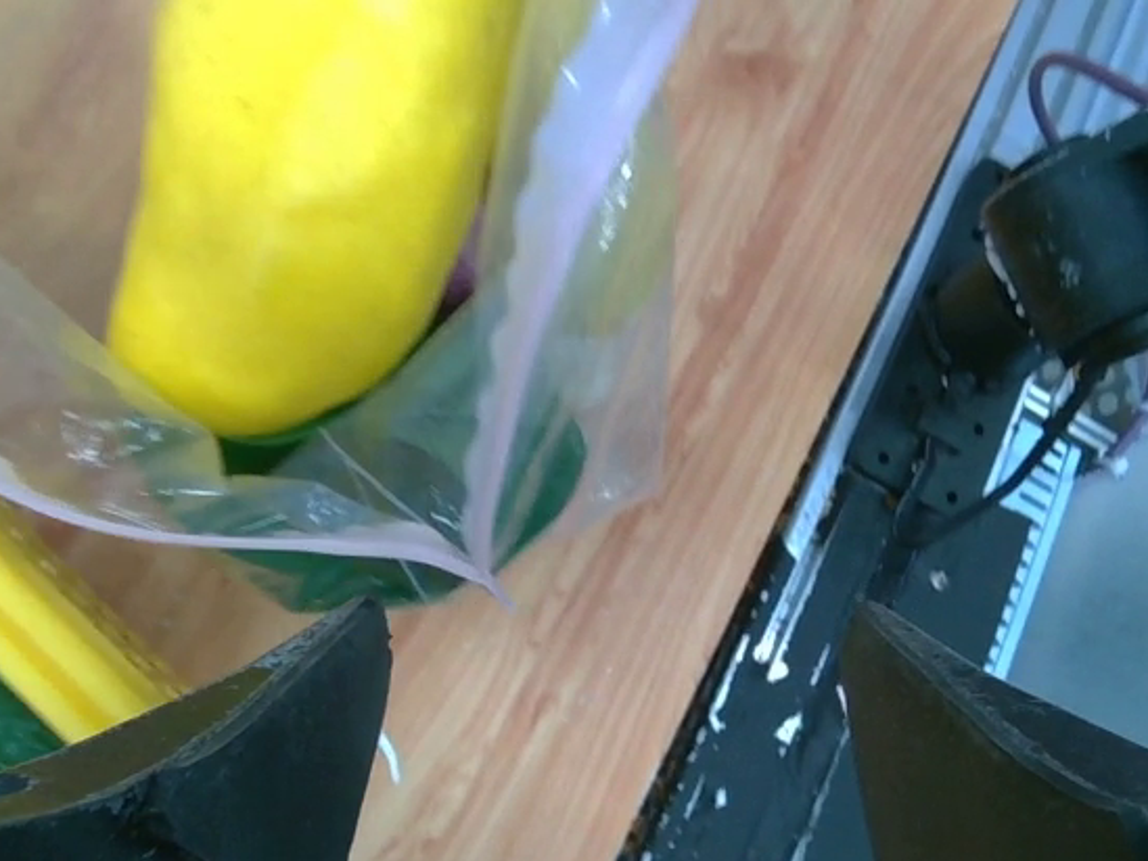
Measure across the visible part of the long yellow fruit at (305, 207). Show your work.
Real span ≈ 5.7 cm
Edge pixels: (142, 183), (464, 232)
Span in pixels = √((464 - 142)² + (232 - 183)²) = 326 px
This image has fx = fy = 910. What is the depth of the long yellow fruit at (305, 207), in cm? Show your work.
Depth = focal length × real span / span in pixels = 910 × 5.7 / 326 = 15.9 cm
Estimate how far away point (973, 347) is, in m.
0.44
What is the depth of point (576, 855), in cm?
38.4
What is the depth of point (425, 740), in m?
0.38
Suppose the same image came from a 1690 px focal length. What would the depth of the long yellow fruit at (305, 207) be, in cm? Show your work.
Depth = focal length × real span / span in pixels = 1690 × 5.7 / 326 = 29.5 cm
